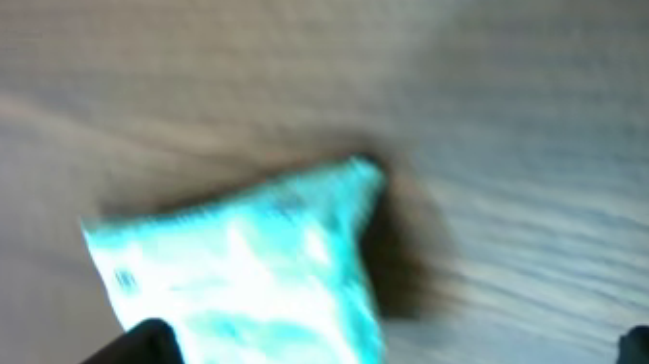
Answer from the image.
What's the depth of pixel x=395, y=126 in this frame? Answer in m. Number only. 0.173
How far does the camera sit from pixel x=347, y=99? Answer in m. Number only. 0.176
For this image, determine the depth of pixel x=403, y=291. Answer in m. Number only. 0.204
How far does the camera sit from pixel x=45, y=257? Answer in m. Number only. 0.284
how far between pixel x=382, y=168 and pixel x=403, y=291
Answer in m. Number only. 0.045
Which has more distance from the camera: pixel x=382, y=168 or pixel x=14, y=349? pixel x=14, y=349
depth from camera for pixel x=459, y=257
Answer in m. Number only. 0.187
Could you work out the distance between pixel x=45, y=257 and pixel x=347, y=99? Answer in m. Number only. 0.172
